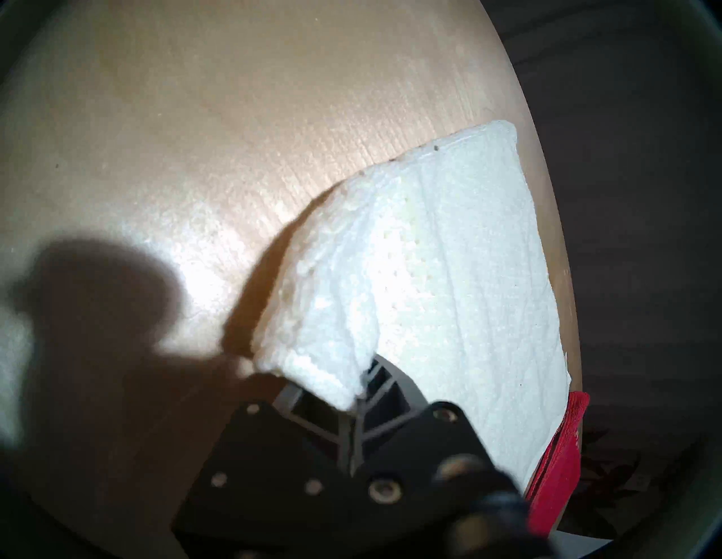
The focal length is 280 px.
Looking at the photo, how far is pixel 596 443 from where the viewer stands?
1087 mm

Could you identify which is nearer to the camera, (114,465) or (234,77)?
(114,465)

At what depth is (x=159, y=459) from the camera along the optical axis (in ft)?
0.236

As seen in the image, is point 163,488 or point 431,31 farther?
point 431,31

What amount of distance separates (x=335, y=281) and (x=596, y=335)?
1285 millimetres

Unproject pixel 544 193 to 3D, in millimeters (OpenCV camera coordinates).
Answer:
(256, -115, 346)

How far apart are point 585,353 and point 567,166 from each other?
29.88 inches

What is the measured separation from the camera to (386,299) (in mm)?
128

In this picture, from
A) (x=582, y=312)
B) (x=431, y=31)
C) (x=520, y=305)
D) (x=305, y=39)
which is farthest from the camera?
(x=582, y=312)

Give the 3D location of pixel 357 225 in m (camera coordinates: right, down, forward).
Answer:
(0.000, -0.021, 0.110)

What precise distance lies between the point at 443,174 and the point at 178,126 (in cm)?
14.3

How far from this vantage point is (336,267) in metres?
0.101

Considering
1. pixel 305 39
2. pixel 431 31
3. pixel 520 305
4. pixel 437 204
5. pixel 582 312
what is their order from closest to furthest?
pixel 305 39, pixel 437 204, pixel 431 31, pixel 520 305, pixel 582 312

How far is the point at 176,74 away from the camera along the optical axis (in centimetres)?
7.9

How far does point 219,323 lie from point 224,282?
1.4cm

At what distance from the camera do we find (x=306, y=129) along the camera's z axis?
0.112 meters

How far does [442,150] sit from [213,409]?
0.612 feet

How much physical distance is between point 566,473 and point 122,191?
701mm

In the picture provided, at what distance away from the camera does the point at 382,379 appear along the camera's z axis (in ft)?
0.335

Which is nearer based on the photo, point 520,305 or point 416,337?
point 416,337

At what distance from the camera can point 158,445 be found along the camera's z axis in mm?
72

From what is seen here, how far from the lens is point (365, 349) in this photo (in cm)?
10.7

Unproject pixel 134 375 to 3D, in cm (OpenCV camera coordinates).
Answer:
(-6.5, 2.9, 7.1)
